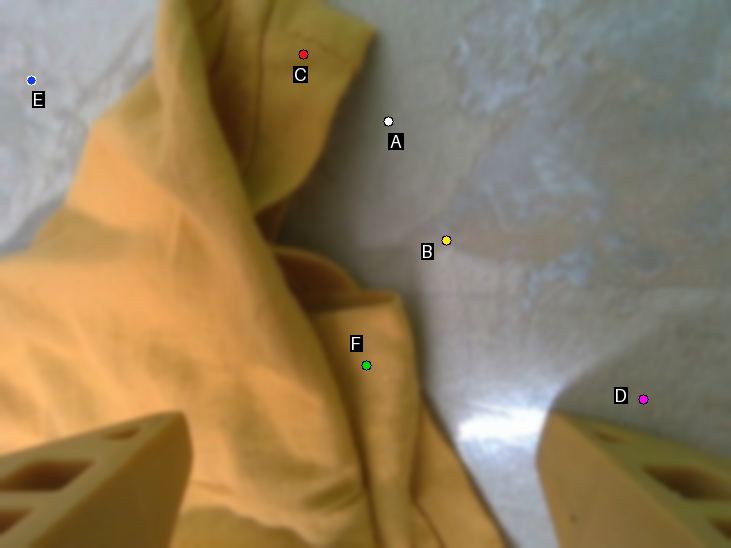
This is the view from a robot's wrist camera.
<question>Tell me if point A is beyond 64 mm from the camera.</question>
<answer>Yes</answer>
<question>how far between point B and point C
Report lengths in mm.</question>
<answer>45</answer>
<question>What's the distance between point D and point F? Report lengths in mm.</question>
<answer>52</answer>
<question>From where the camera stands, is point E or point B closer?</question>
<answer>point B</answer>
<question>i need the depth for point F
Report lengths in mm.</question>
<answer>95</answer>
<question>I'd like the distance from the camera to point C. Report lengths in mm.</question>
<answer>85</answer>
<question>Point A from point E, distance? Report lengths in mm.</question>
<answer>125</answer>
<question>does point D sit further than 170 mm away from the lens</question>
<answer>No</answer>
